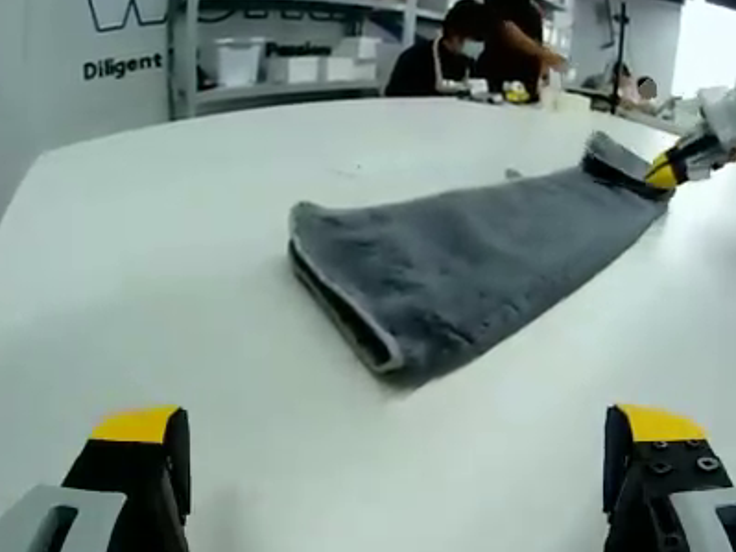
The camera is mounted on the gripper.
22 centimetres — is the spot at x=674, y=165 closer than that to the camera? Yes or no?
No.
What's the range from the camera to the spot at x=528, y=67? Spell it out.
One hundred fifty-six centimetres.
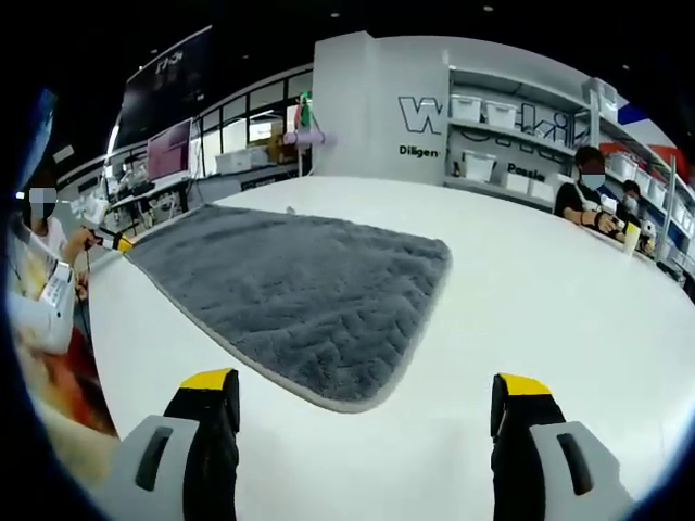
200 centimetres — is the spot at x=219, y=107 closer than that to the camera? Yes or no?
No.
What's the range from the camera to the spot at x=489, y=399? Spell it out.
Thirteen centimetres.
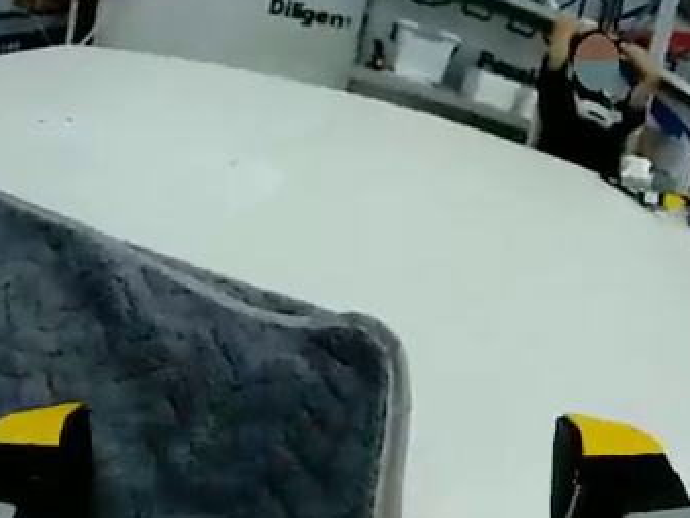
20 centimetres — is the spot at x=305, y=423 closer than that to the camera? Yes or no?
Yes.
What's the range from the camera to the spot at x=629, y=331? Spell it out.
Twenty-nine centimetres.
